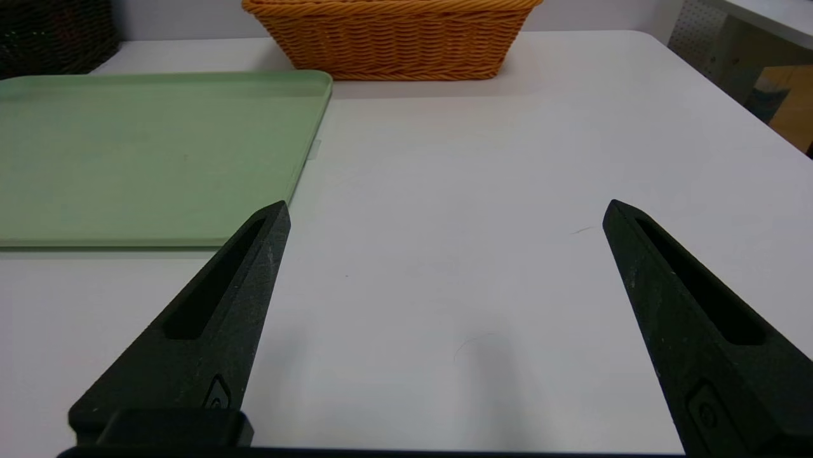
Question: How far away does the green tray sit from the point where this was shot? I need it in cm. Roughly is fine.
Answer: 34 centimeters

